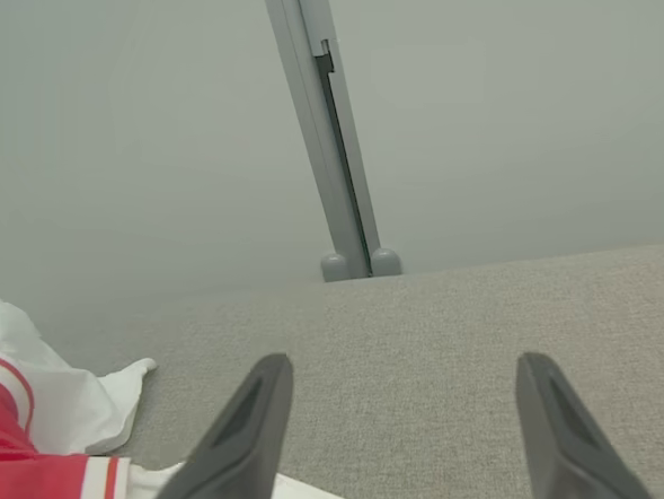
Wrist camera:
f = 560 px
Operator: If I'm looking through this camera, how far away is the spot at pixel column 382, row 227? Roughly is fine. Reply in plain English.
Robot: The spot at pixel column 382, row 227 appears at a camera distance of 75 centimeters.
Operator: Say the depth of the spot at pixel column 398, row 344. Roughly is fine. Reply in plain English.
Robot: The depth of the spot at pixel column 398, row 344 is 33 centimeters.
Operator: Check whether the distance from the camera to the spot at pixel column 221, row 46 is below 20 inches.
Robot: Nope.
